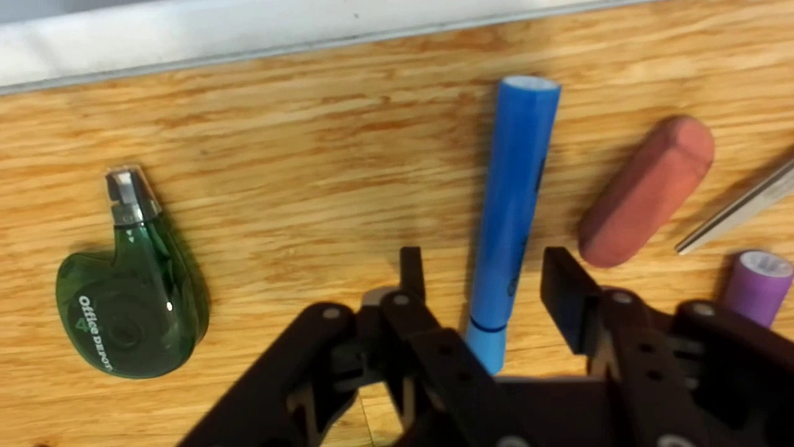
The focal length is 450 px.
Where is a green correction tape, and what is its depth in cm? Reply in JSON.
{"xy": [131, 303], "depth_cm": 16.1}
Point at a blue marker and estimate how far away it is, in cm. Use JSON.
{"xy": [515, 204], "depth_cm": 14.5}
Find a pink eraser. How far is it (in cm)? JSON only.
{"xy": [649, 192], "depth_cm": 14.9}
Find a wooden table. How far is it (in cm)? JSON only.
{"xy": [298, 248], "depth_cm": 17.2}
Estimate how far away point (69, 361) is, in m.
0.201
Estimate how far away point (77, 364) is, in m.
0.202
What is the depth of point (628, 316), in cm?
11.6
